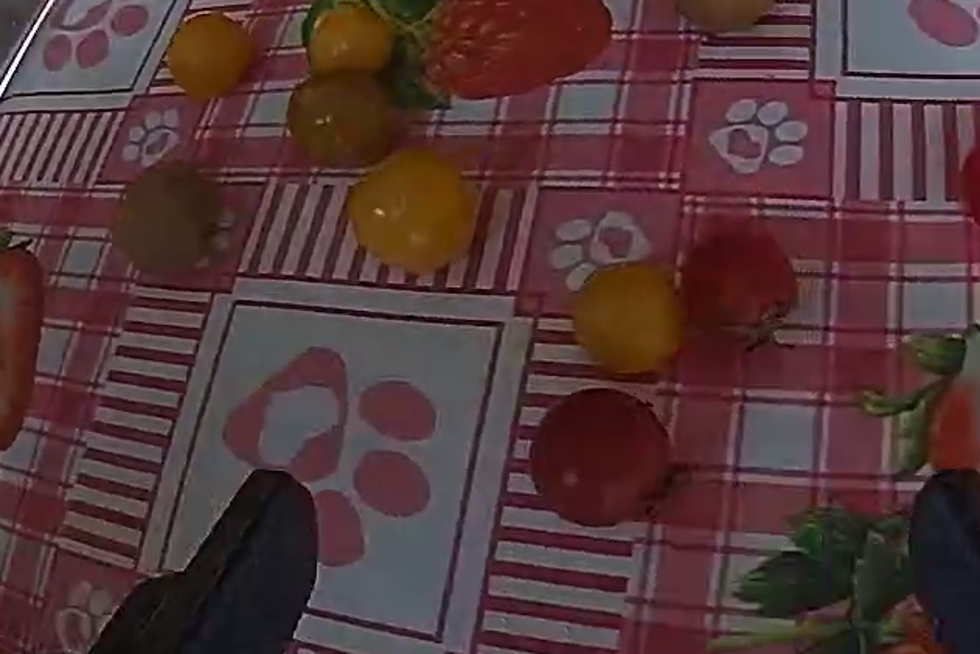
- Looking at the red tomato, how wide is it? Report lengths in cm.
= 2.4
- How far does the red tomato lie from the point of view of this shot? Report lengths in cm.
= 14.8
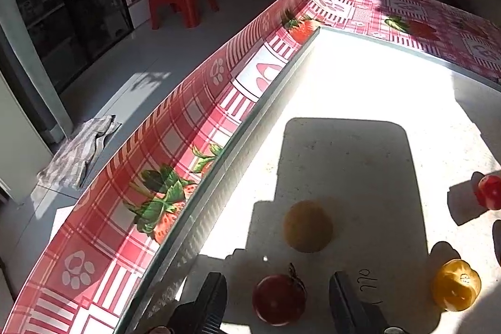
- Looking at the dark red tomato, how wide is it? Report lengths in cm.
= 2.3
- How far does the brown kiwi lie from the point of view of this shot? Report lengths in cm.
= 13.3
